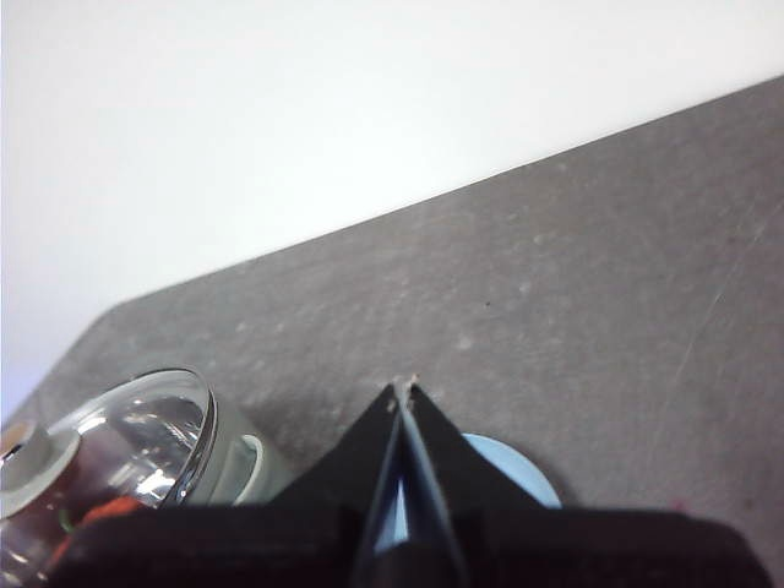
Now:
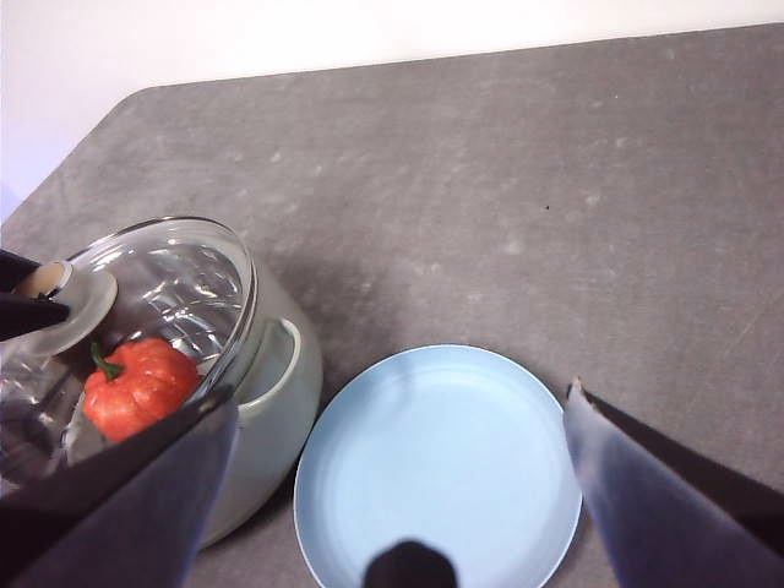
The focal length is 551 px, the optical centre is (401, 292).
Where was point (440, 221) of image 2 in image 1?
[395, 339]
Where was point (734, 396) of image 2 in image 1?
[694, 416]
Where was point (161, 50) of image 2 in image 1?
[130, 266]
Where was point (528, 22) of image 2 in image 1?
[440, 172]
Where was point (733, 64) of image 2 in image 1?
[614, 161]
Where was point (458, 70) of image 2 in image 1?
[392, 221]
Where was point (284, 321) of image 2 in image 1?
[246, 436]
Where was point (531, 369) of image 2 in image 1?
[502, 445]
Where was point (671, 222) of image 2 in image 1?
[596, 287]
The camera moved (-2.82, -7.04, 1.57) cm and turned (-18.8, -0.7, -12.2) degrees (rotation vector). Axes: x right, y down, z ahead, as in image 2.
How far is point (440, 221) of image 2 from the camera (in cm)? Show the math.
Match in image 1: (395, 339)
Lens distortion: small
Without the rotation = (395, 339) rotated by (18.8, 0.7, 12.2) degrees = (411, 155)
Shift in y = 155 - 221 = -66 px
Pixels from centre = 155 - 292 = -137 px
Depth = (focal length * move down - pixels from centre * move ahead) / shift = (551 * (-7.04) - (-137) * 1.57) / (-66) = (-3879.04 - (-215.09)) / (-66) = -3663.95 / (-66) = 55.5 cm
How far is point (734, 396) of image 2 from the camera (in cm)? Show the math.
Match in image 1: (694, 416)
Lens distortion: small
Without the rotation = (694, 416) rotated by (18.8, 0.7, 12.2) degrees = (679, 292)
Shift in y = 292 - 396 = -104 px
Pixels from centre = 292 - 292 = 0 px
Depth = (focal length * move down - pixels from centre * move ahead) / shift = (551 * (-7.04) - 0 * 1.57) / (-104) = (-3879.04 - 0) / (-104) = -3879.04 / (-104) = 37.3 cm
